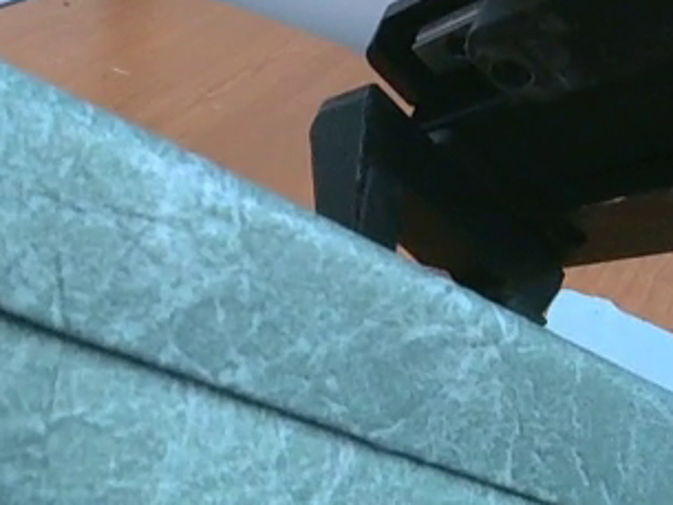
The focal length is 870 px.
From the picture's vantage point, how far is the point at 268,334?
7.1cm

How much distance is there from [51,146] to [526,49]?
0.107 meters

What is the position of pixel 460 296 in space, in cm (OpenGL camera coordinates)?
(1.2, -0.4, -8.2)

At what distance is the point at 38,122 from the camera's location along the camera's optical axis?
0.204 feet

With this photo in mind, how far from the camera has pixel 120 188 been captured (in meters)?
0.065

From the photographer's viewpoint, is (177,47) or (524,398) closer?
(524,398)

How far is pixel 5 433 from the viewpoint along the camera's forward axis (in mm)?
59

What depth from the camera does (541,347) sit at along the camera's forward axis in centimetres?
8.7

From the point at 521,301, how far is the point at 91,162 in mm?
145

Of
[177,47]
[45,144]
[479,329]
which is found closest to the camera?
[45,144]

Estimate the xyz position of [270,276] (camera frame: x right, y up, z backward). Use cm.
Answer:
(-0.6, -0.2, -7.1)

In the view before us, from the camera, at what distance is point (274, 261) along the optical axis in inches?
2.81

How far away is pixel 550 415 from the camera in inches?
3.42

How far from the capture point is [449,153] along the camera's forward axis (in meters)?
0.184

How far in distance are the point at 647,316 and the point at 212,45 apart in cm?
40.1

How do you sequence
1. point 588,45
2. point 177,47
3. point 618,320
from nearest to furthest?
point 588,45, point 618,320, point 177,47

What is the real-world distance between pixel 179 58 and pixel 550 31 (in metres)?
0.564

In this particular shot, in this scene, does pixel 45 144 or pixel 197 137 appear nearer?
pixel 45 144

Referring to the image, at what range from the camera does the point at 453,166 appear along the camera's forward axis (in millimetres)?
184

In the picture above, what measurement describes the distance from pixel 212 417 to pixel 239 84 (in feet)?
2.013

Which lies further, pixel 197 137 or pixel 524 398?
pixel 197 137

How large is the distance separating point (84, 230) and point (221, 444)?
20 millimetres

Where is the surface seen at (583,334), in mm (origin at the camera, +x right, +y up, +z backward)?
(137, -46, -490)
